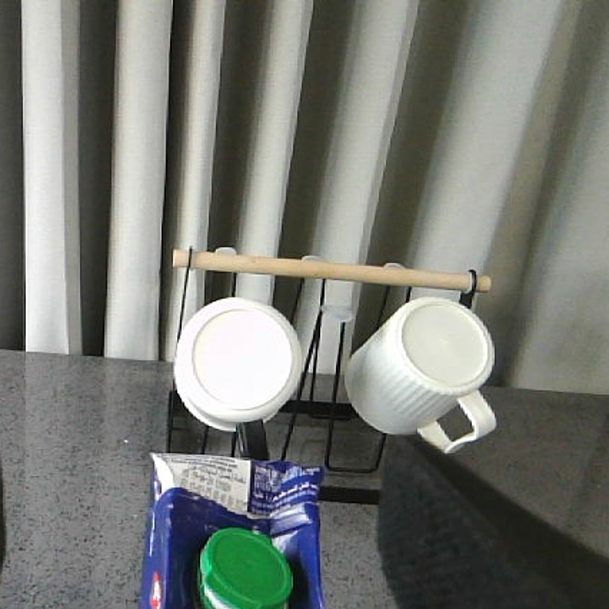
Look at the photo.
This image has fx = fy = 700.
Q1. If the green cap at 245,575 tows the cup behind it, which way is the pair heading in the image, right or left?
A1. left

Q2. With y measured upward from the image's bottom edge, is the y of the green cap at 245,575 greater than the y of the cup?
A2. no

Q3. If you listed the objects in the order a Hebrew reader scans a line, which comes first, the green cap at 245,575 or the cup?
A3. the cup

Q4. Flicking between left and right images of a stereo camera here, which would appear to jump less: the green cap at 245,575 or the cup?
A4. the cup

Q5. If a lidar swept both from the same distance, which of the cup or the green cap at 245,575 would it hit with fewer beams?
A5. the green cap

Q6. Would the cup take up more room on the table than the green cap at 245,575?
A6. yes

